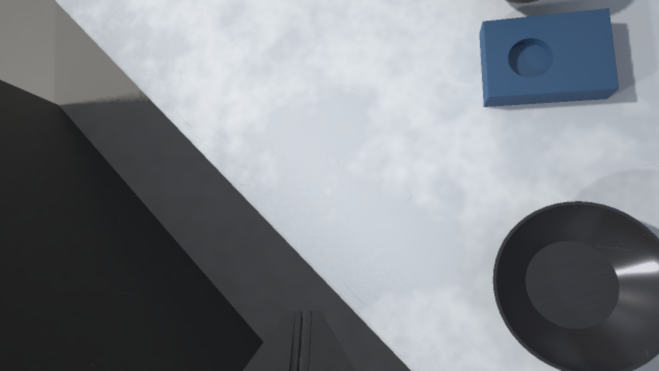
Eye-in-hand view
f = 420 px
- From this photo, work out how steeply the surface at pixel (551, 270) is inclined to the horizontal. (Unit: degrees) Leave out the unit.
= 0
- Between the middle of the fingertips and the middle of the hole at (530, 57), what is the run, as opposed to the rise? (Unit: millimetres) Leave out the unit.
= 169
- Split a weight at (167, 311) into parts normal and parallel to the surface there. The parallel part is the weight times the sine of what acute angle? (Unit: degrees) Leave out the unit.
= 90
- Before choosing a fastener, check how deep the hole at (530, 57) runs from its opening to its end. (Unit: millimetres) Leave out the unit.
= 7
